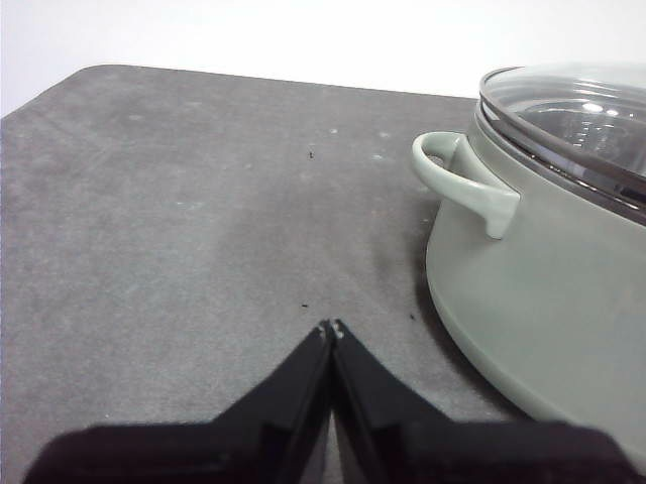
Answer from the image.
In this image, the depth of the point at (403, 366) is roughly 27.3 centimeters.
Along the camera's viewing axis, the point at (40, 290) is 29.4 centimeters out.
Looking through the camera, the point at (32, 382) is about 23.8 centimeters away.
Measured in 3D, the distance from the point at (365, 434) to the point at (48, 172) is 44.1 centimeters.
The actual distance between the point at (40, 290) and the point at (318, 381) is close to 26.5 centimeters.
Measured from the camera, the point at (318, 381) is 10.1 centimeters away.
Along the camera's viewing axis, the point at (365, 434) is 7.8 centimeters out.
